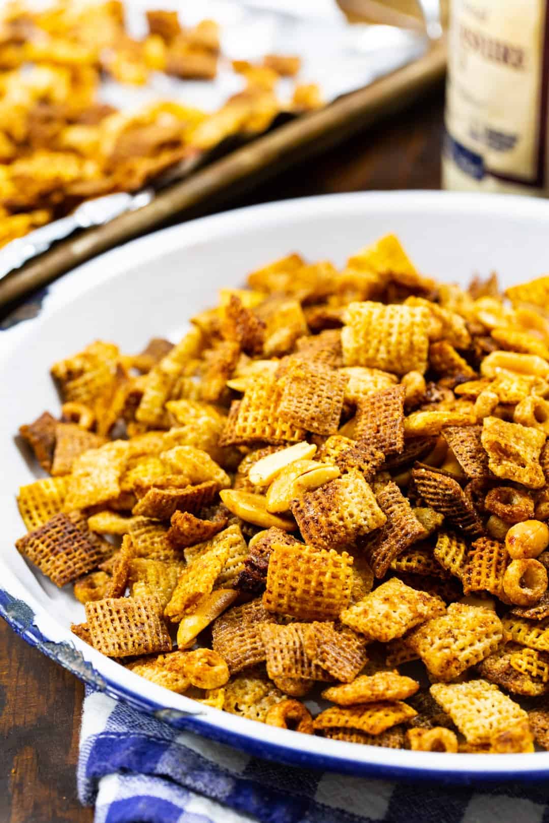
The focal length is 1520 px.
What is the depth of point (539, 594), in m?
0.339
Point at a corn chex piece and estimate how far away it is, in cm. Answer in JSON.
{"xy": [392, 610], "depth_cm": 33.5}
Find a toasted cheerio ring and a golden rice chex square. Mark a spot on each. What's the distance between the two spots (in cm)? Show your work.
Toasted cheerio ring: at (431, 739), depth ~ 31.9 cm
Golden rice chex square: at (337, 512), depth ~ 34.6 cm
Difference across the image ~ 5.0 cm
Depth difference = 34.6 - 31.9 = 2.7 cm
Distance = sqrt(difference across the image**2 + depth difference**2) = sqrt(5.0**2 + 2.7**2) = 5.7 cm
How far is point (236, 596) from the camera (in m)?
0.355
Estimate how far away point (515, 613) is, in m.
0.341
